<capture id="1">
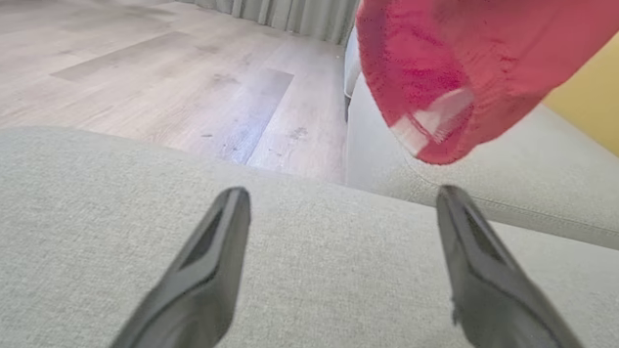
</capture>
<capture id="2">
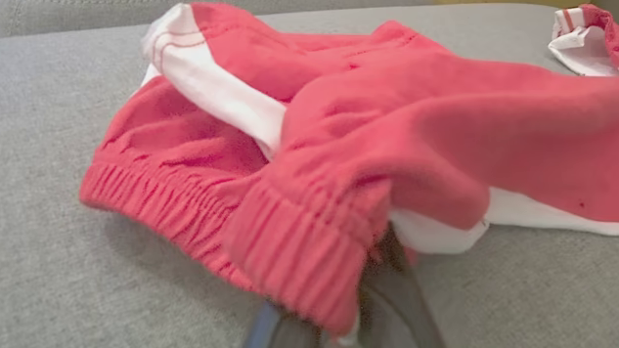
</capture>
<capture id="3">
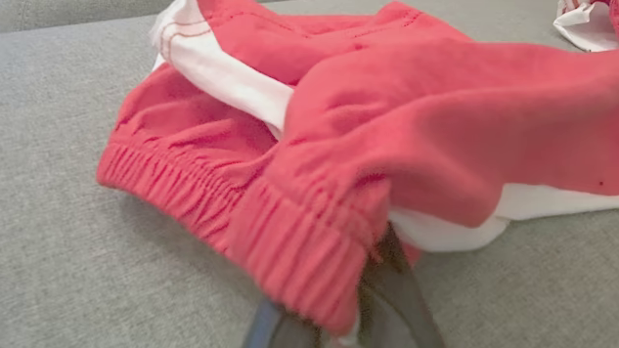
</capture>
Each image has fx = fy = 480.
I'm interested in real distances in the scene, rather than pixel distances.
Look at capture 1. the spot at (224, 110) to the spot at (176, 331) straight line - 1.66 m
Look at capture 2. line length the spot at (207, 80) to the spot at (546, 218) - 0.15 m
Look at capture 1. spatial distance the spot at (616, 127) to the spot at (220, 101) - 1.27 m
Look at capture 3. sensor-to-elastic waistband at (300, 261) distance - 0.08 m
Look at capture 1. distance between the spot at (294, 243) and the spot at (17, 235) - 0.17 m
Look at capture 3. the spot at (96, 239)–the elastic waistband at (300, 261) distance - 0.11 m
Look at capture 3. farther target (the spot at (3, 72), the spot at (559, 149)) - the spot at (3, 72)
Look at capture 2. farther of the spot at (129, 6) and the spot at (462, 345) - the spot at (129, 6)
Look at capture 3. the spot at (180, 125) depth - 0.17 m
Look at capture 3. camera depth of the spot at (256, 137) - 0.17 m
